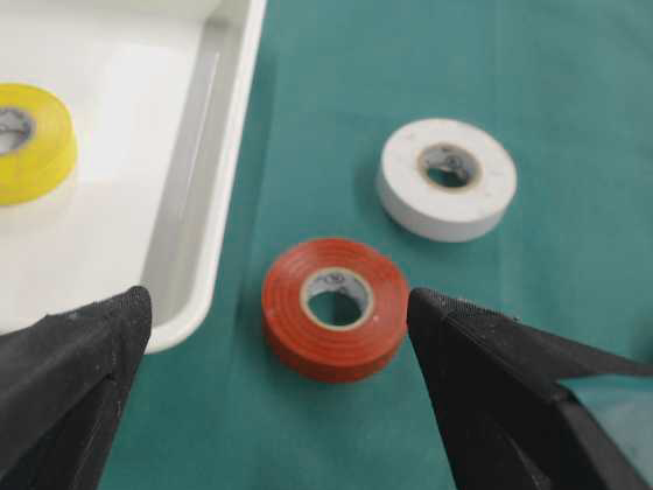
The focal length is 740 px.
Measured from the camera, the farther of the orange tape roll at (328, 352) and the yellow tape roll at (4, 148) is the yellow tape roll.
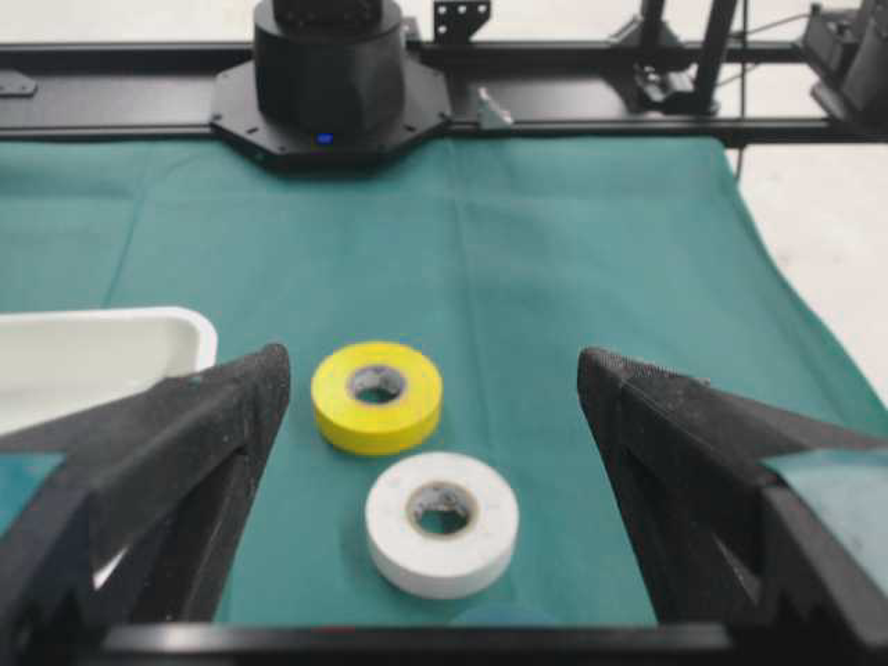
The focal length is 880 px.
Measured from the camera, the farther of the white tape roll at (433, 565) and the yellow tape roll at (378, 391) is the yellow tape roll.
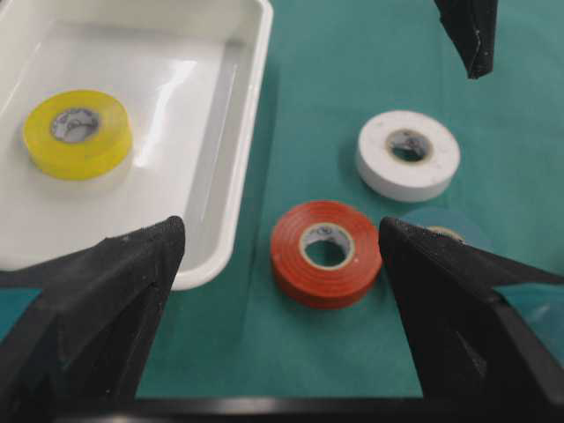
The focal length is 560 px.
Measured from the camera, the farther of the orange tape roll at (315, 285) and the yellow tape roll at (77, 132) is the yellow tape roll.
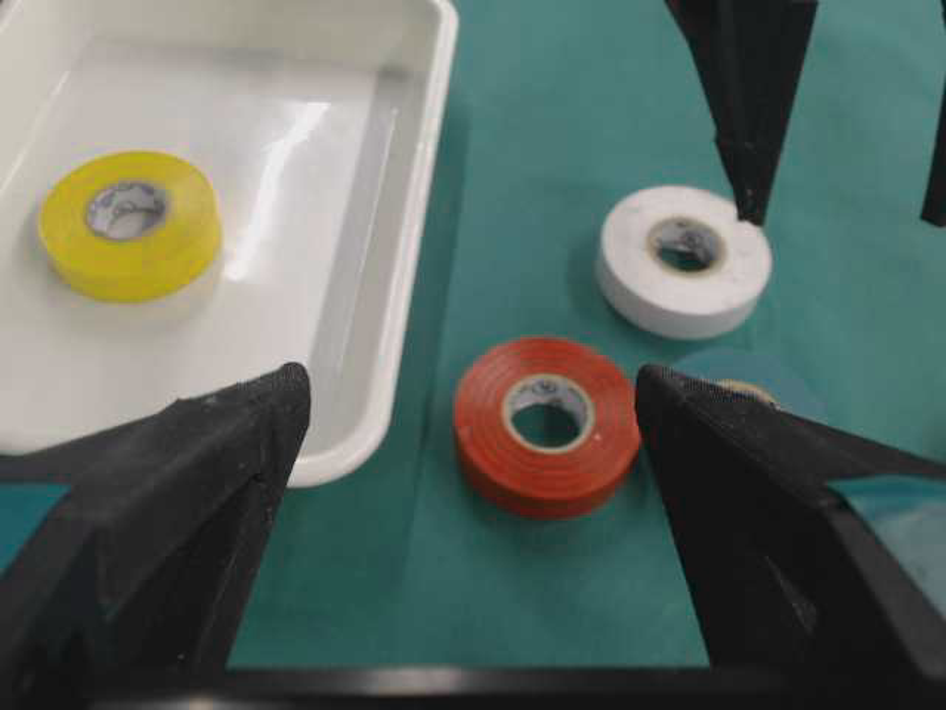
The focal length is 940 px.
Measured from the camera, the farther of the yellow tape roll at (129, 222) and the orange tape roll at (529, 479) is the yellow tape roll.
